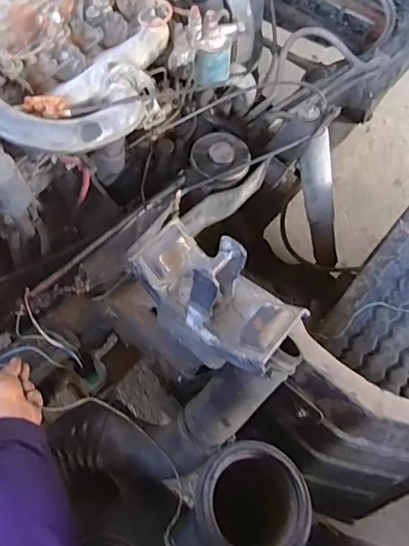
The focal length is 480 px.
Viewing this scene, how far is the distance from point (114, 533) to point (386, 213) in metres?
1.314

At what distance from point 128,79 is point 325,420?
0.617 meters

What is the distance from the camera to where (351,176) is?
66.44 inches

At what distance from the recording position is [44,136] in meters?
0.679

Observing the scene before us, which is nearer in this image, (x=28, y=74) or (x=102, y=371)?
(x=28, y=74)

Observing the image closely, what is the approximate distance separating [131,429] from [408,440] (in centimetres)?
39.1

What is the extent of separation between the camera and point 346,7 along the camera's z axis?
4.886ft

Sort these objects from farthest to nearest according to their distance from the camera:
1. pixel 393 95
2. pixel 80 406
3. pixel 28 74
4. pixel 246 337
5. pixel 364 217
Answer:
pixel 393 95
pixel 364 217
pixel 28 74
pixel 80 406
pixel 246 337

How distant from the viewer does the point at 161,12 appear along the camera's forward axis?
848 millimetres

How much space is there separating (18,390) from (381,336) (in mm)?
562

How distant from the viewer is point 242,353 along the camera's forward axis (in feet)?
1.922

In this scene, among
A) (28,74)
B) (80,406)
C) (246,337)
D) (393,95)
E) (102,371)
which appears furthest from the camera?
(393,95)

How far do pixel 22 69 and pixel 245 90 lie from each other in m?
0.473

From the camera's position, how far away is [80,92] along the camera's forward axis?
29.76 inches

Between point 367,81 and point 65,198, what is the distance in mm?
838

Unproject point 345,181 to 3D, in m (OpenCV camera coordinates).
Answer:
(0.492, -0.322, 1.685)

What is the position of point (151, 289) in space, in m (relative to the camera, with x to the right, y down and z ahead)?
(-0.070, 0.020, 0.628)

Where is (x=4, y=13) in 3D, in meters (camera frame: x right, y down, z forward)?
(-0.350, -0.454, 0.776)

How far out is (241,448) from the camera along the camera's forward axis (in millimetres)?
626

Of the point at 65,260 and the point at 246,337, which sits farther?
the point at 65,260

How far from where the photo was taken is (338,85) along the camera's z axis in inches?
45.38

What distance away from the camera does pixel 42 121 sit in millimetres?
673

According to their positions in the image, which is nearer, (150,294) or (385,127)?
(150,294)
